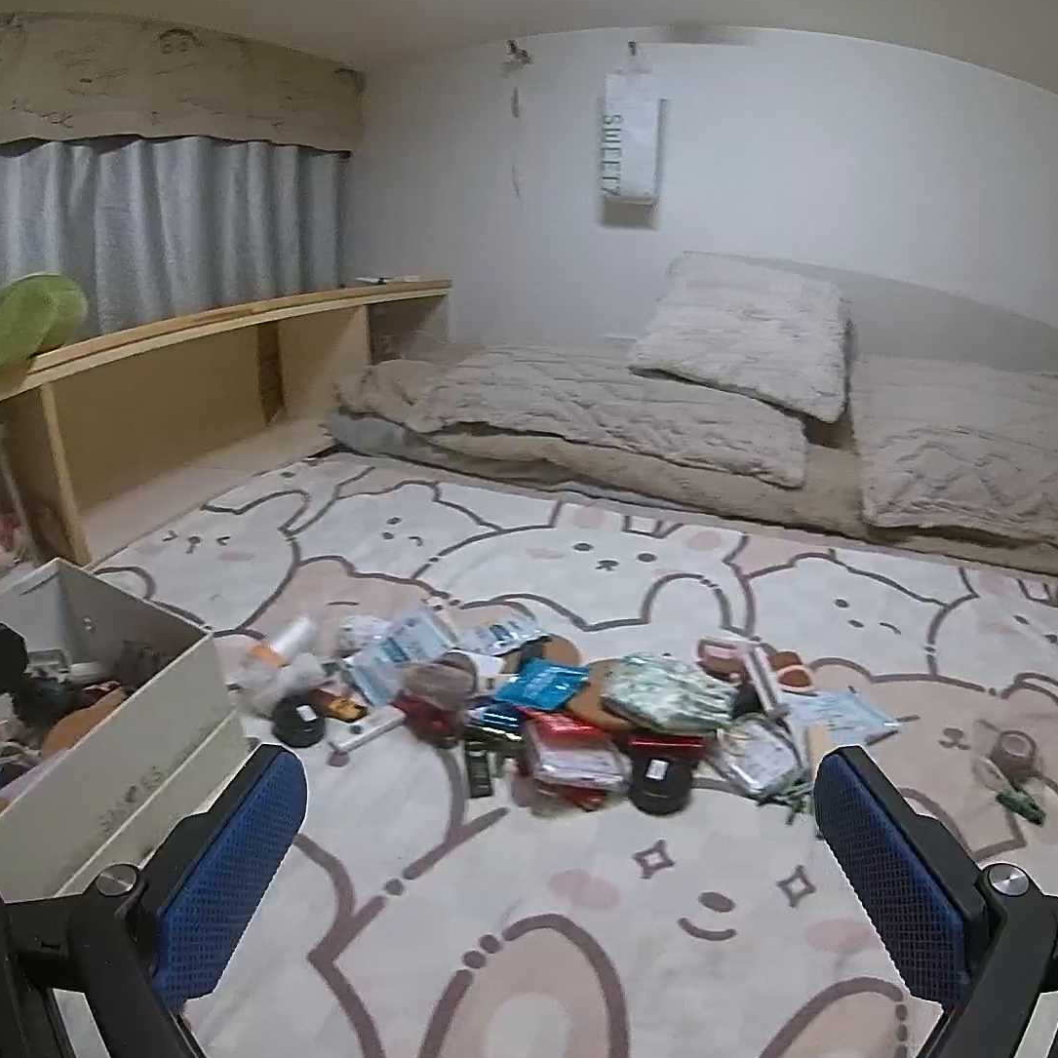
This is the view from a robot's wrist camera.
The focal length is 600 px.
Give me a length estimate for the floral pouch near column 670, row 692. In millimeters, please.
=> 108 millimeters.
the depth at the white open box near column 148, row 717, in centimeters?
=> 32.7 centimeters.
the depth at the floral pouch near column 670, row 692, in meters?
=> 0.461 meters.
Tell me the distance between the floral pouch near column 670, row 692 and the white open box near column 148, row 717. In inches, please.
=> 15.2 inches.
